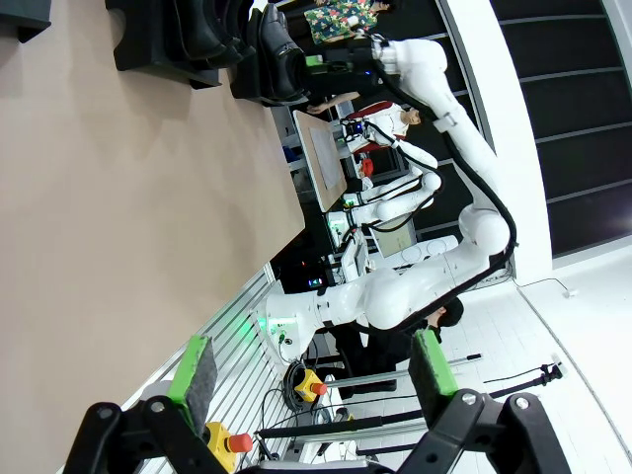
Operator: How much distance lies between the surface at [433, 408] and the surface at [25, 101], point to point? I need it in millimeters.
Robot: About 423 mm apart.
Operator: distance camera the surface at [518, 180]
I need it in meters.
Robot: Close to 3.898 m.
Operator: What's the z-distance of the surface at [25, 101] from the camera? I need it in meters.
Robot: It's 0.260 m away.
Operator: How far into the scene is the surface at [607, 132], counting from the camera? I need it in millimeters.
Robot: It's roughly 3305 mm from the lens.
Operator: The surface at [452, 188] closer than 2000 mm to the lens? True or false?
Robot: False.
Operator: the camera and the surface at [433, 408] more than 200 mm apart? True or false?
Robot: False.
